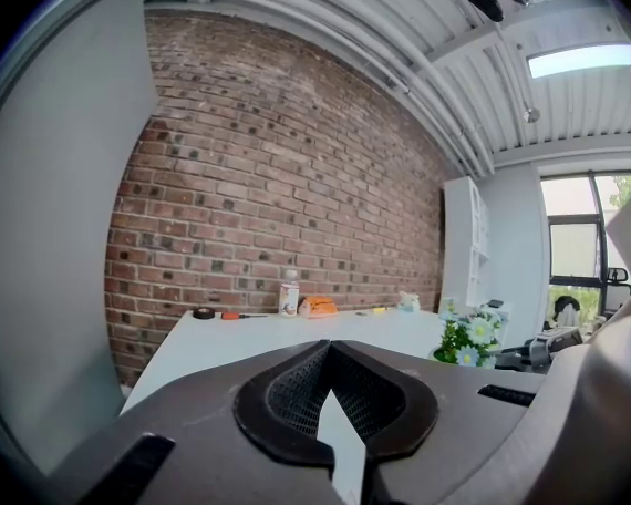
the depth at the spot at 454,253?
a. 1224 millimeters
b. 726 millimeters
a.
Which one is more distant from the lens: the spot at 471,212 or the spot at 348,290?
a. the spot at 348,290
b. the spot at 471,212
b.
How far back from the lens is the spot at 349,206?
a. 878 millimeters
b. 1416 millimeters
a.
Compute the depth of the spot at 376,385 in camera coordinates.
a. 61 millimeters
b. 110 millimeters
a.
